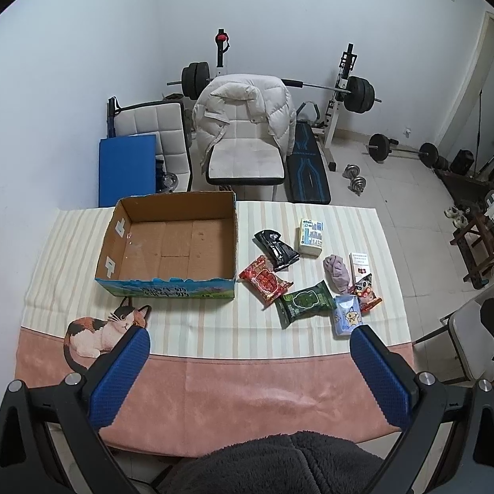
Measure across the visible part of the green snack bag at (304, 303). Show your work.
Real size ≈ 6.3 cm
Opposite edges: (300, 290), (309, 314)
Apparent size = √((309 - 300)² + (314 - 290)²) = 26 px
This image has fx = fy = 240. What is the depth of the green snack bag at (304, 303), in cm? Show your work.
Distance = focal length · real size / apparent size = 240 · 6.3 / 26 = 58.2 cm
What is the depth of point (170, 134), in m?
1.058
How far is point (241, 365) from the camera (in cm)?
50.9
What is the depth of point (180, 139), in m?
1.080
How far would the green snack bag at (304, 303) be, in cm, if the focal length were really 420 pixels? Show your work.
Distance = focal length · real size / apparent size = 420 · 6.3 / 26 = 101.8 cm
